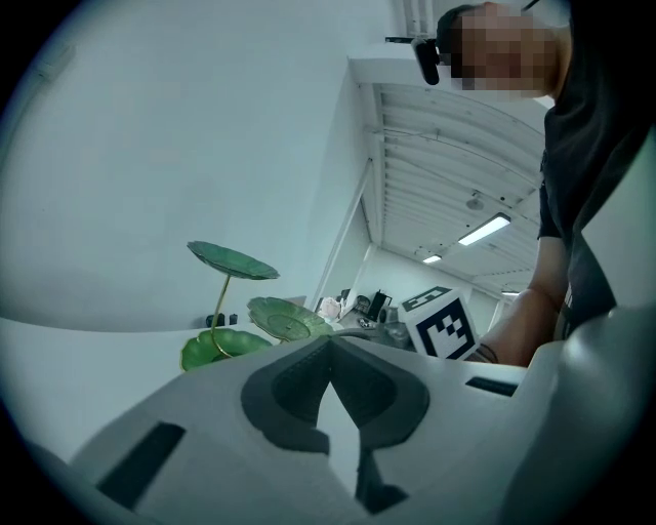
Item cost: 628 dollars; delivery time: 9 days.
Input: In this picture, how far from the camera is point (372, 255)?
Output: 5.21 meters
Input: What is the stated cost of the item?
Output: 628 dollars
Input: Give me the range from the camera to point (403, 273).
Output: 4.90 meters
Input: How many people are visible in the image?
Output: One person
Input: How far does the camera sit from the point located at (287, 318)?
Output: 0.37 meters
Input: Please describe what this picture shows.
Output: The picture shows a wide-angle view past a dark gripper towards green lily-pad-like leaves, a cube with black-and-white markers, and a person in a dark short-sleeved top whose face is blurred, inside a white room.
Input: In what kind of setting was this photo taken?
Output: An indoor room with white walls
